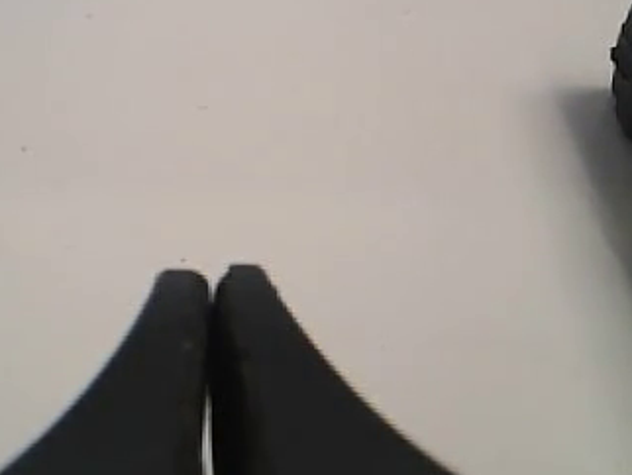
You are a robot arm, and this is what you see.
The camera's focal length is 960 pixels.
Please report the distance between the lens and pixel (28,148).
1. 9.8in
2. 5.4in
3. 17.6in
3
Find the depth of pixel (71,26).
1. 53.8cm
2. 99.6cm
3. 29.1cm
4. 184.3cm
1
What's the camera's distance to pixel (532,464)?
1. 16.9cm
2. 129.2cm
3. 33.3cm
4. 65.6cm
3
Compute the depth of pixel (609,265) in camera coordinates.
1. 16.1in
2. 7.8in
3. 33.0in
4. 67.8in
1
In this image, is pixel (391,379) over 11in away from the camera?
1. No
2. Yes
2
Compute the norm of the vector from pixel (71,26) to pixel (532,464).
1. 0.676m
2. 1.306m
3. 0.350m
3
